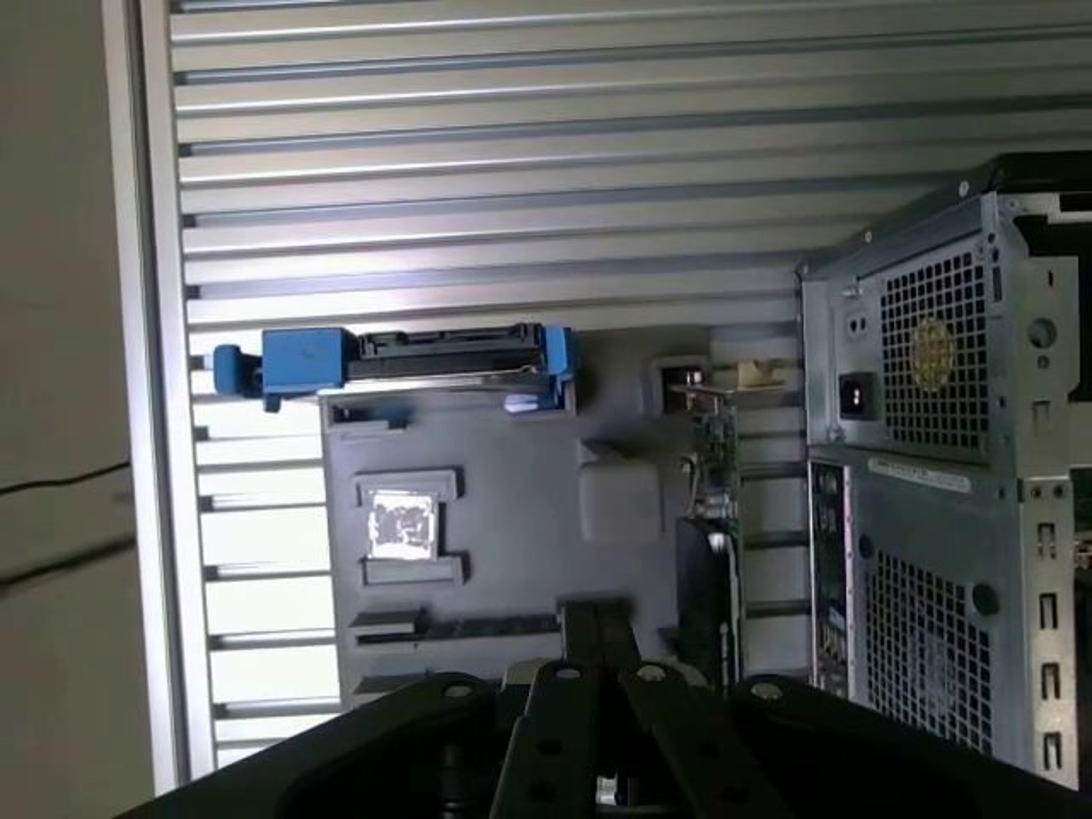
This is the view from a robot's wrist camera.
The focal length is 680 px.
How far back from the lens is the square silver processor chip?
A: 0.101 metres
B: 0.053 metres
C: 0.190 metres
D: 0.359 metres
D
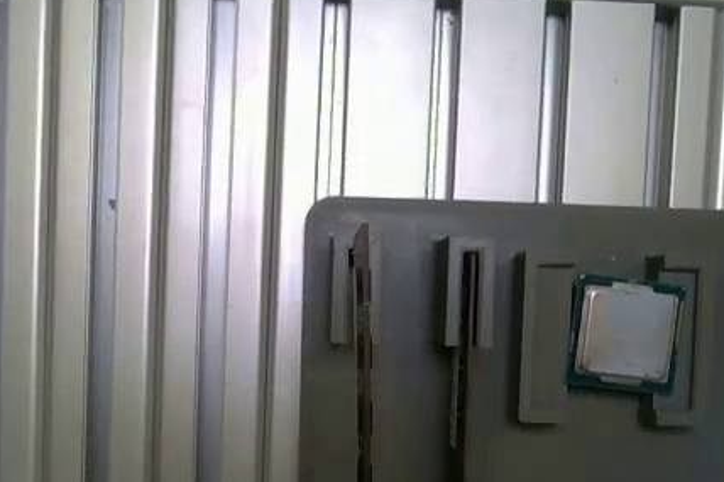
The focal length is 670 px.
How far back from the lens is the square silver processor chip?
A: 0.220 metres
B: 0.385 metres
A
